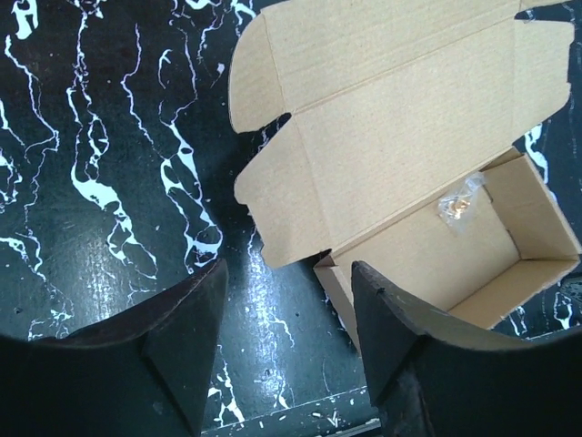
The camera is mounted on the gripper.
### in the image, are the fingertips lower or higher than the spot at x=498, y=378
In the image, the fingertips appear higher than the spot at x=498, y=378.

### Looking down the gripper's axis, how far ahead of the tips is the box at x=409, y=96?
Along the gripper's pointing direction, the box lies ahead of the fingertips by 11.2 centimeters.

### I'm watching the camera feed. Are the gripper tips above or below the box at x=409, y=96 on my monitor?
In the picture, the gripper tips are below the box at x=409, y=96.

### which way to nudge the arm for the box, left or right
The side of the gripper that the box is on is the right.

